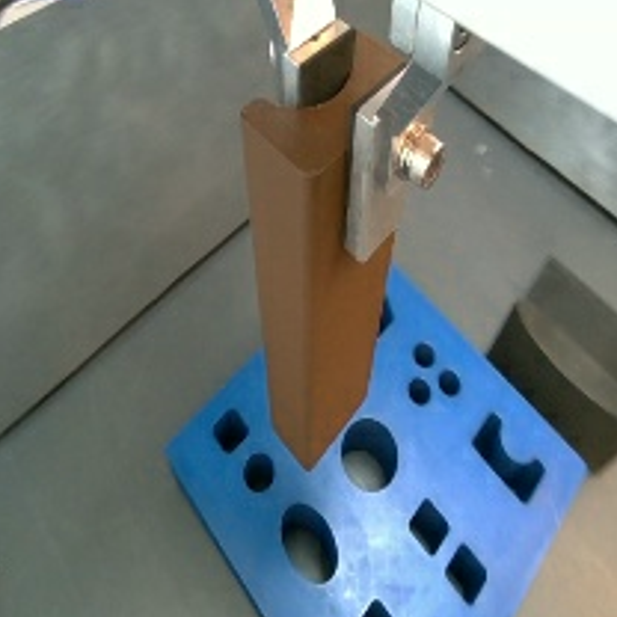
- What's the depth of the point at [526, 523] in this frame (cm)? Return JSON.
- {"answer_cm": 33}
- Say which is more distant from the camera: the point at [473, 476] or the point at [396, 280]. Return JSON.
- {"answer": "point at [396, 280]"}
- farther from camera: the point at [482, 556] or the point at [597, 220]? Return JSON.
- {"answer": "point at [597, 220]"}
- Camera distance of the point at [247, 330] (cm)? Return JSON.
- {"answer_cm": 44}
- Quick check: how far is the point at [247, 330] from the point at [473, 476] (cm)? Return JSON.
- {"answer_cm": 22}
